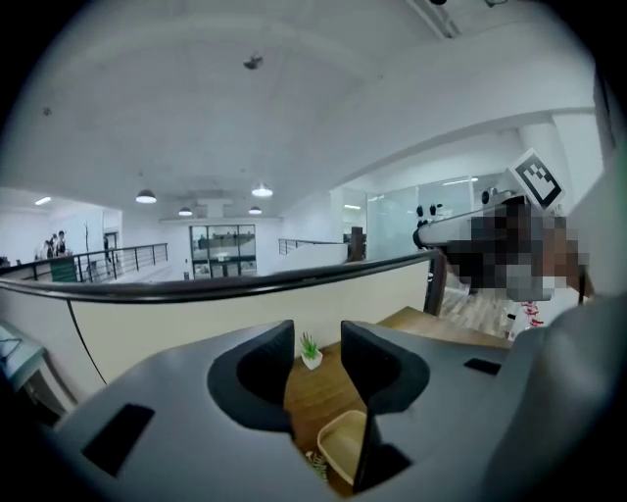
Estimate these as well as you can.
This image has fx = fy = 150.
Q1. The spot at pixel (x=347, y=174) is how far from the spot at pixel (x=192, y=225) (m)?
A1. My estimate is 5.87 meters.

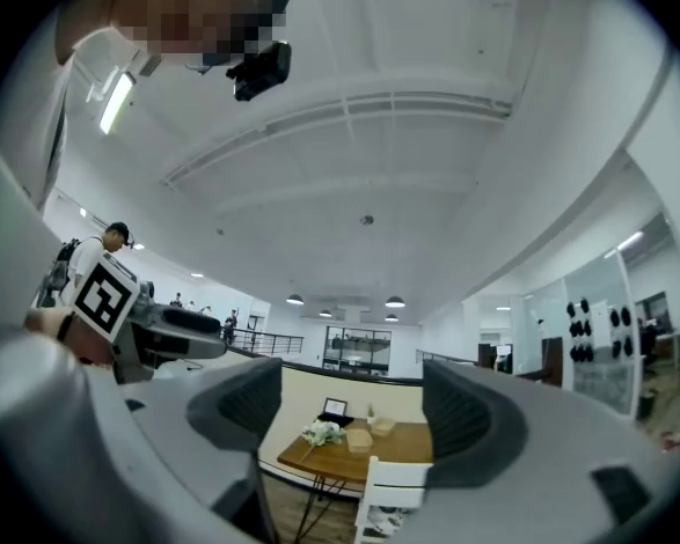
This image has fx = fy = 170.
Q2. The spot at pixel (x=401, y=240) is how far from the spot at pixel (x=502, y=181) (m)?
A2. My estimate is 2.30 meters.

